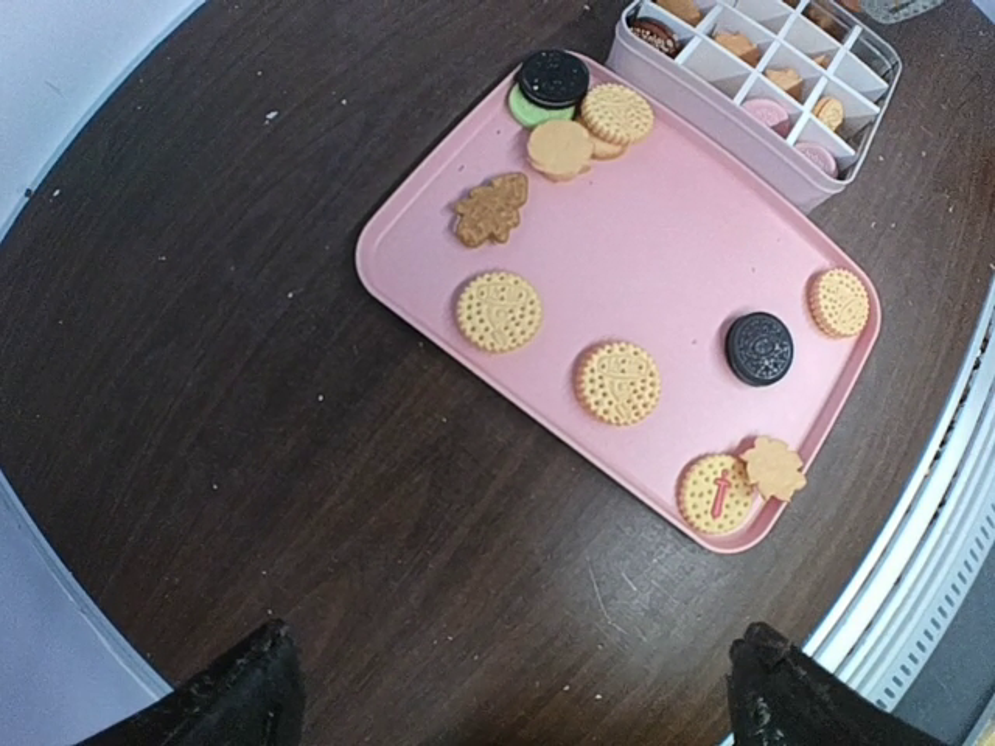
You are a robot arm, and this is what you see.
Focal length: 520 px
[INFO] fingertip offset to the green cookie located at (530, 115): 0.3in right; 4.8in up; 11.4in forward.
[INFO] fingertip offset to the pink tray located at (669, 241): 3.8in right; 1.7in up; 10.2in forward.
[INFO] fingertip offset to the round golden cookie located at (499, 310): 0.4in left; 0.3in up; 8.8in forward.
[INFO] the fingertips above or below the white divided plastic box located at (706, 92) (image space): Below.
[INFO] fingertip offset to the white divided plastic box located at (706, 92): 4.6in right; 5.5in up; 10.3in forward.
